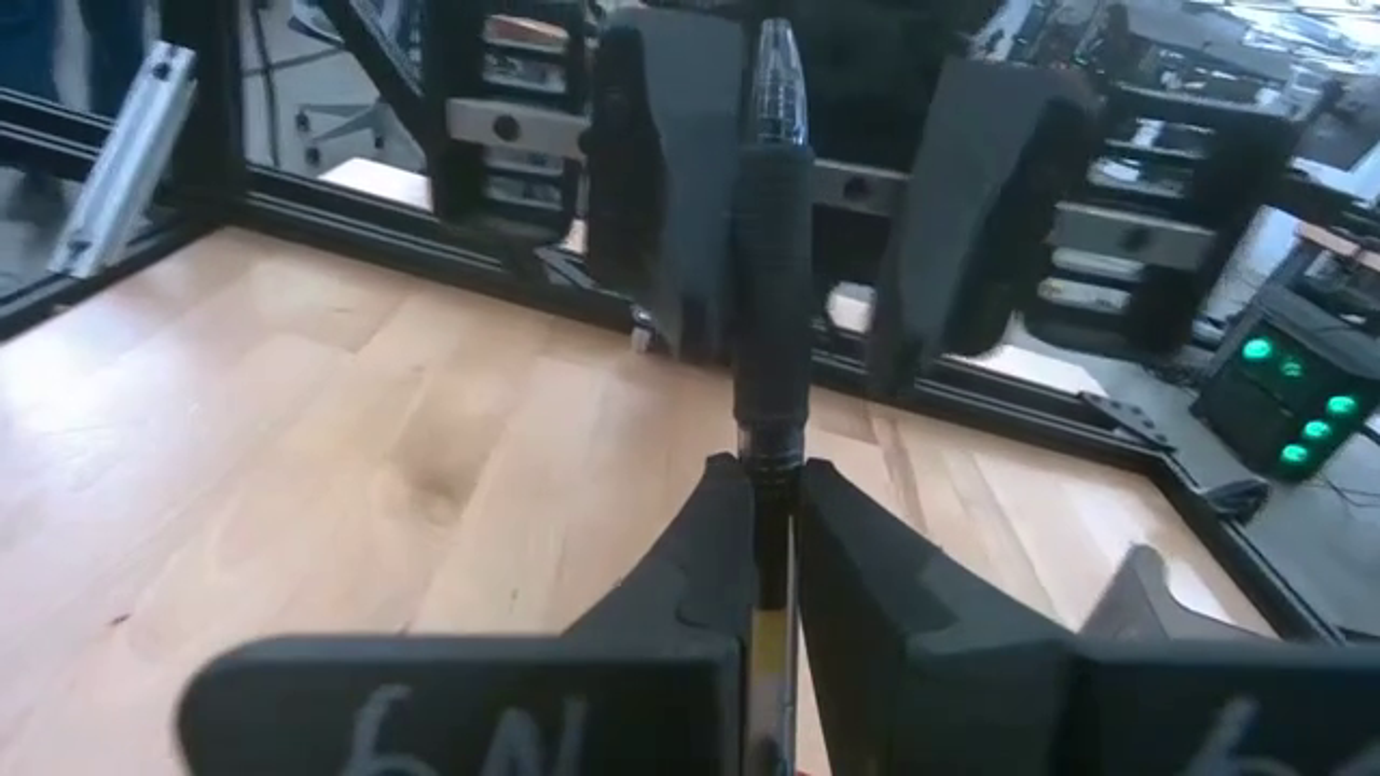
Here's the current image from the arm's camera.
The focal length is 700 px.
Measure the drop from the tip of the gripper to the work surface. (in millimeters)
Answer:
I'd estimate 176 mm.
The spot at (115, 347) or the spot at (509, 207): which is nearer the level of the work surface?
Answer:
It's the spot at (115, 347).
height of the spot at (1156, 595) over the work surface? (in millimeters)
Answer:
It's 80 mm up.
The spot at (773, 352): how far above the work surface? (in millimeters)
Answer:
Its height is 201 mm.
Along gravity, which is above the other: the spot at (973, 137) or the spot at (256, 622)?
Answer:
It's the spot at (973, 137).
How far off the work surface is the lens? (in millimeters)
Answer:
The camera is at 244 mm.
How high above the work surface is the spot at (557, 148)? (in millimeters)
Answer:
Its height is 196 mm.
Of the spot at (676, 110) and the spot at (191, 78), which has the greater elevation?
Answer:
It's the spot at (676, 110).
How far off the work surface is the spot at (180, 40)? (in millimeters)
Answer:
Its height is 114 mm.
